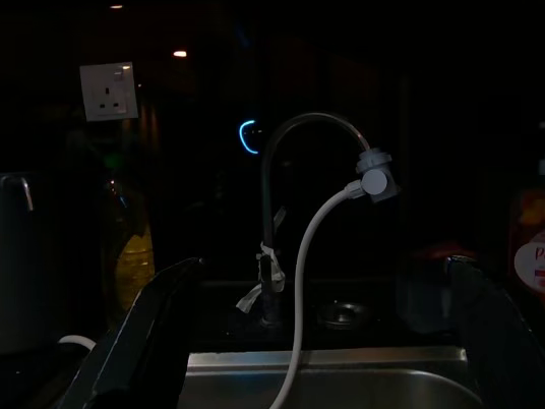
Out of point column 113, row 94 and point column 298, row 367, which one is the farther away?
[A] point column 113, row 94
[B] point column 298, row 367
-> A
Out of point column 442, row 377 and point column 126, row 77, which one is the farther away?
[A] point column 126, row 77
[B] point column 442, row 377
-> A
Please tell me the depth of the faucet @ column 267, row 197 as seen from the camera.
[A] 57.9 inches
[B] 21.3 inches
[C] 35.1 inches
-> B
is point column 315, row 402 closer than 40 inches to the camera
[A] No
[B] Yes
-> B
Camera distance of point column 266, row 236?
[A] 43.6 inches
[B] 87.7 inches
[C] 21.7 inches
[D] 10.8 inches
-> C
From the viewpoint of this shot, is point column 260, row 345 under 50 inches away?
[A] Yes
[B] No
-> A
